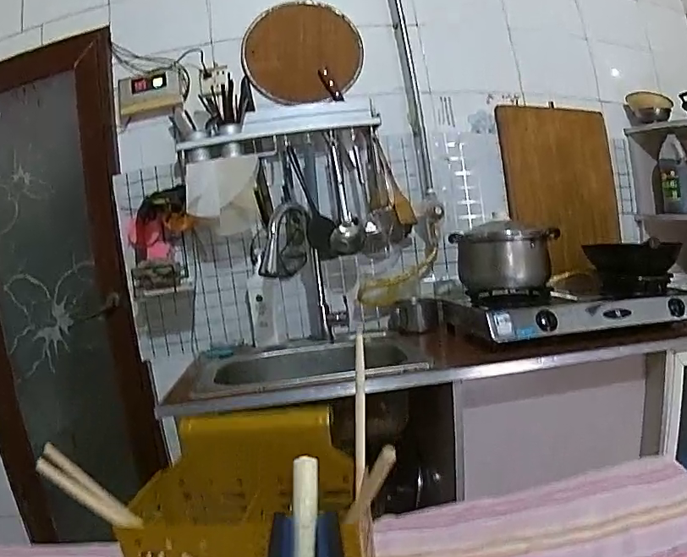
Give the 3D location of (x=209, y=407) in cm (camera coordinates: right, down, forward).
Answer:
(-26.7, 25.3, 99.1)

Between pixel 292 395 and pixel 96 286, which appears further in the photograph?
pixel 96 286

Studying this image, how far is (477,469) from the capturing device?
108.9 centimetres

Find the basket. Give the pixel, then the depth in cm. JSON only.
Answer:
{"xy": [199, 537], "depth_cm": 25.9}

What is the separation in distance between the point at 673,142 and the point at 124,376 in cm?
202.7

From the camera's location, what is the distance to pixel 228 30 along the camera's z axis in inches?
60.33

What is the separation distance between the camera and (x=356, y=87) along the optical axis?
1.58 metres

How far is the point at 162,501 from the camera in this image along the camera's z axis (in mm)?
321

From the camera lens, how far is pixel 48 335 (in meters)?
1.53

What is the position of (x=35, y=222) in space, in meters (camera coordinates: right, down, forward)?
(-0.997, -0.230, 1.507)

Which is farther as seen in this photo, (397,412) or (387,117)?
(387,117)

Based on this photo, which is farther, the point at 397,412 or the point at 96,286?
the point at 96,286

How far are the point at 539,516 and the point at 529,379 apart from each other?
723 millimetres

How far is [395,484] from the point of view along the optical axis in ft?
4.59

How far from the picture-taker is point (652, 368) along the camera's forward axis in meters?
1.15

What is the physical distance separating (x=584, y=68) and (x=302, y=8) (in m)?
1.00

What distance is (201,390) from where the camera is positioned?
1.08 metres

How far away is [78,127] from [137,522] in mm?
1577
